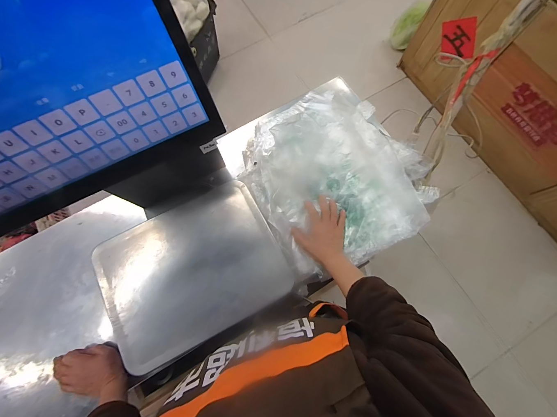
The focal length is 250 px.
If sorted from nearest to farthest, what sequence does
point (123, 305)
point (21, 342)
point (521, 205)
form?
point (123, 305)
point (21, 342)
point (521, 205)

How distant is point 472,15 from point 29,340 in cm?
219.7

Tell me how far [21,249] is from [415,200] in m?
1.029

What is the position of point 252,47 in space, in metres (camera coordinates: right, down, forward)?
(-0.224, -1.366, 2.101)

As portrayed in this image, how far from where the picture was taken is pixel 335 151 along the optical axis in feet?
2.261

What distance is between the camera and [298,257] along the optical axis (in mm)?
612

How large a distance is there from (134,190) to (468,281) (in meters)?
1.961

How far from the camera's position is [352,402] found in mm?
225

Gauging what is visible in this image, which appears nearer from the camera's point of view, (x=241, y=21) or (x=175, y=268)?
(x=175, y=268)

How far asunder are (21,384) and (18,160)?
0.653m

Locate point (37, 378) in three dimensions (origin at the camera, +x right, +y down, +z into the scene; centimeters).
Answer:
(-56.8, 40.2, 58.4)

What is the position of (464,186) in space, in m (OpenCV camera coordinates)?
(1.230, -0.148, 1.641)

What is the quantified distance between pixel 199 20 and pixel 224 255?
59.25 inches

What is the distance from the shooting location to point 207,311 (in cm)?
55.1

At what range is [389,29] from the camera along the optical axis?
188.4cm

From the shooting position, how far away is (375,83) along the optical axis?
1993 millimetres

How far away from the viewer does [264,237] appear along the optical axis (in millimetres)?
570

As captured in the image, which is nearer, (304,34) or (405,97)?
(405,97)

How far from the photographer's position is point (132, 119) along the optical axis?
0.274 m

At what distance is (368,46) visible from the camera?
1982mm

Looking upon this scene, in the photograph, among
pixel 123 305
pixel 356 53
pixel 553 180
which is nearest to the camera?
pixel 123 305

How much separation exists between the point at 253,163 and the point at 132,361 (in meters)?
0.530
